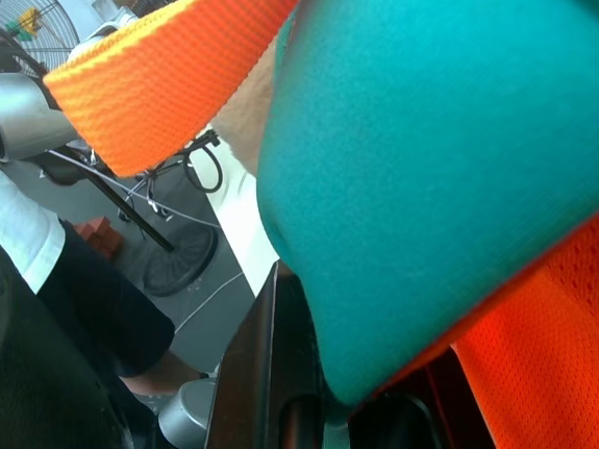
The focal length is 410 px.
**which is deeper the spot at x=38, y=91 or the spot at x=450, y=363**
The spot at x=38, y=91.

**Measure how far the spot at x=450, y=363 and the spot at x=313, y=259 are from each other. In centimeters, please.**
2.7 cm.

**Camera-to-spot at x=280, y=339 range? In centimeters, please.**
6.3 cm.

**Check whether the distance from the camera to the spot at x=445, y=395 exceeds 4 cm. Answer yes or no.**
Yes.

